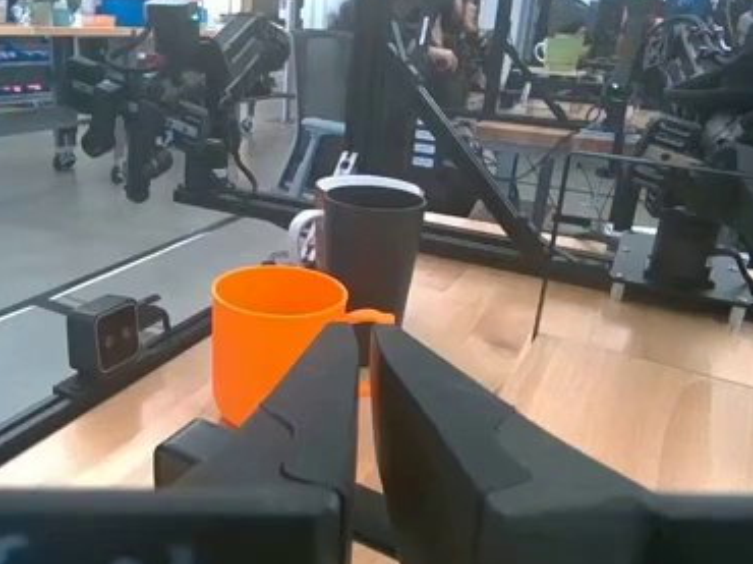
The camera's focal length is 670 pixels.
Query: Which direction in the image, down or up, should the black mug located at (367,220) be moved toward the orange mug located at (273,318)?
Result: down
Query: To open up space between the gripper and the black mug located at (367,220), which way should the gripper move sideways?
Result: left
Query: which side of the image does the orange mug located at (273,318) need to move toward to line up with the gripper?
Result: right
